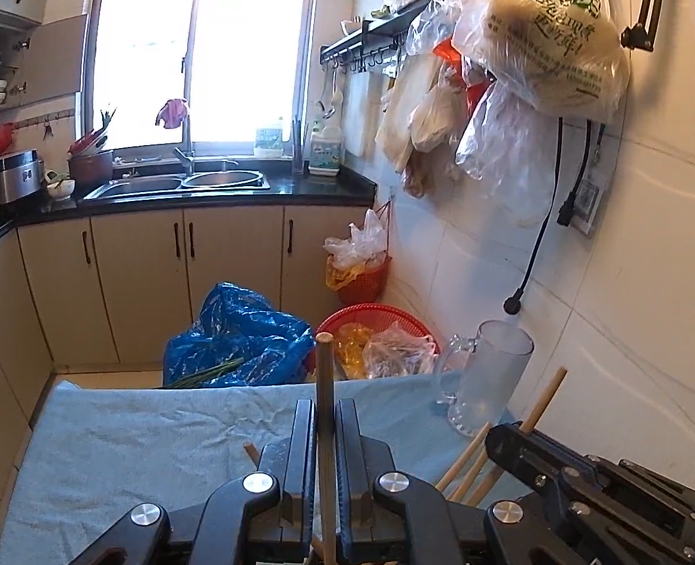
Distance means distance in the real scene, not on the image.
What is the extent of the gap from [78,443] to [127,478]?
9.4cm

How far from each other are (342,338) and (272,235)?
57.7 cm

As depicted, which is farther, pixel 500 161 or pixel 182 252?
pixel 182 252

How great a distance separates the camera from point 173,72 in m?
1.46

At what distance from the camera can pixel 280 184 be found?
4.679 ft

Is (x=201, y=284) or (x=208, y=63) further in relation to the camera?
(x=208, y=63)

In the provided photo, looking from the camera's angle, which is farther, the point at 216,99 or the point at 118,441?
the point at 216,99

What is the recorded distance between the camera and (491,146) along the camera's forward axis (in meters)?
0.56

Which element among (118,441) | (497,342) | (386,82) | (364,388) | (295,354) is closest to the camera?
(118,441)

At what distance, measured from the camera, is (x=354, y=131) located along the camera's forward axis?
147.7 centimetres

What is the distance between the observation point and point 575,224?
52.2 centimetres

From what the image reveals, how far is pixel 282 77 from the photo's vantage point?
1.63 m

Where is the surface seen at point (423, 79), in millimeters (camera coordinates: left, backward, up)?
(-202, -837, 531)

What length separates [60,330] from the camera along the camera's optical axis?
120.0 cm

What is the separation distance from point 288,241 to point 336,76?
832 mm

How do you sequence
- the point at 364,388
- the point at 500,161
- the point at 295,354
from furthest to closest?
the point at 295,354, the point at 500,161, the point at 364,388

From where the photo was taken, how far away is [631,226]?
420 mm

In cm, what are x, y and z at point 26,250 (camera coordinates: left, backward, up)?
(123.3, -101.0, 16.3)

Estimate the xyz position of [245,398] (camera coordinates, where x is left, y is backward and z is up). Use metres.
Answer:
(0.141, -0.477, -0.160)

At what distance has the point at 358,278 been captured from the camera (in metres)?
1.21

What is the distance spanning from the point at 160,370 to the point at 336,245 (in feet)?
3.08

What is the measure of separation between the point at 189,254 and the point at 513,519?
1356 millimetres

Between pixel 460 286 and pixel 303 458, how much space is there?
2.734ft
